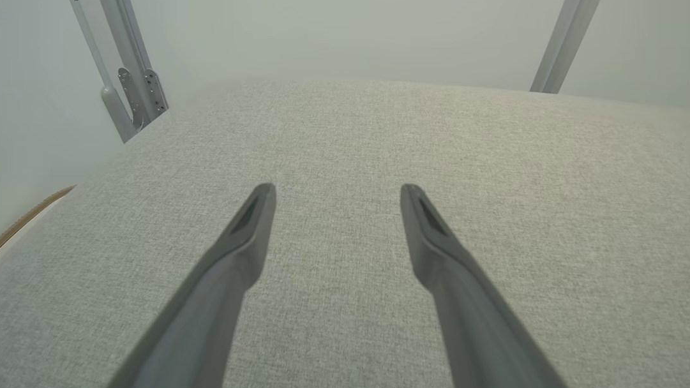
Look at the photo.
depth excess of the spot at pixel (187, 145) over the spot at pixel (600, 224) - 7.1 cm
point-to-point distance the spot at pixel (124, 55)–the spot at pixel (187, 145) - 60.5 cm
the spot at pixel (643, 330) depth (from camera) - 17.8 cm
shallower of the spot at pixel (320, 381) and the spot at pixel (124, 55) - The spot at pixel (320, 381)
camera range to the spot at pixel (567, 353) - 17.0 cm
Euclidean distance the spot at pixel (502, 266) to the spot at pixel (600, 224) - 9.2 cm
